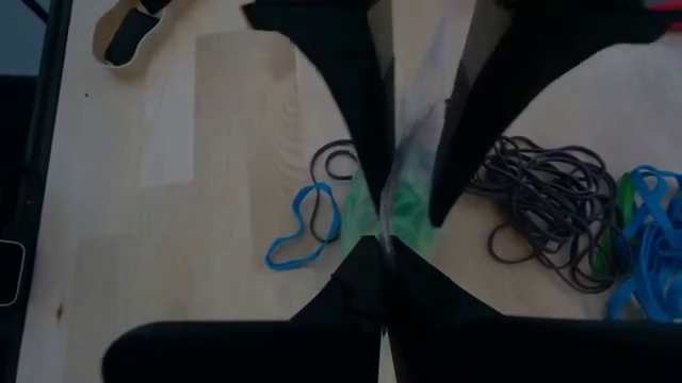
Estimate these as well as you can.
> Using depth, how far is the point at column 595, row 81 from the point at column 71, row 134? I need it in cm. Format: JSON
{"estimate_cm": 42.4}
> Looking at this photo, what's the depth of the point at column 487, row 238? I need it in cm. Format: JSON
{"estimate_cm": 23.9}
> What's the depth to the point at column 129, row 72? I need it in cm. Format: JSON
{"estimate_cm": 28.9}
> What is the depth value of the point at column 494, row 55? I need it in cm. Format: JSON
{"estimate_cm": 7.6}
> What depth would a depth sensor at the camera report for the point at column 71, row 134? I need it in cm. Format: JSON
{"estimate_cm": 28.0}
